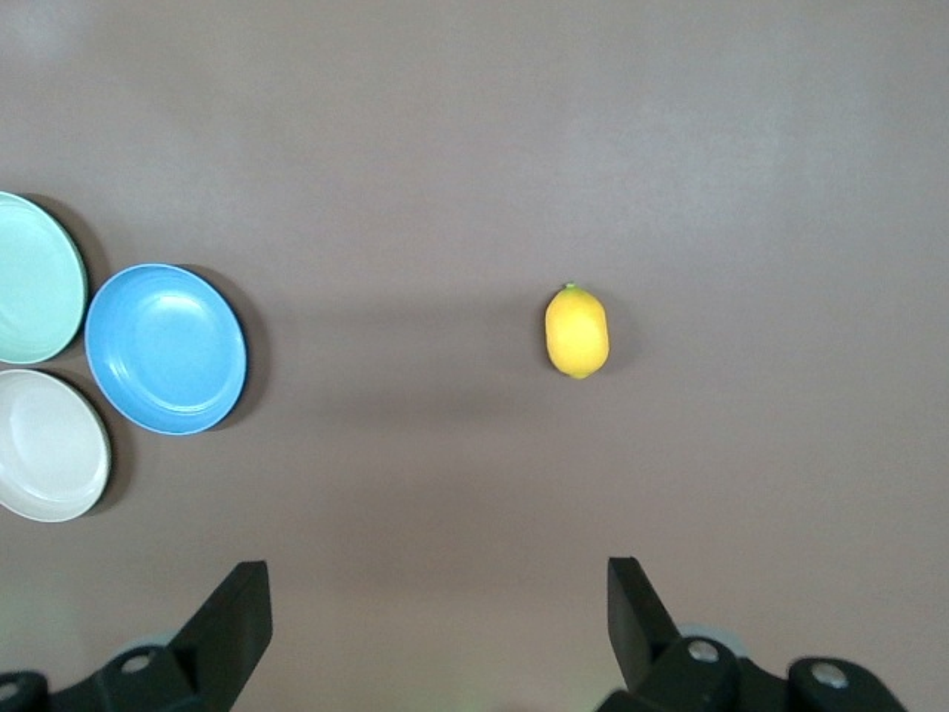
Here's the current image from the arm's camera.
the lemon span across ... 5.6 centimeters.
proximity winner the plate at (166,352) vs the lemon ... The lemon.
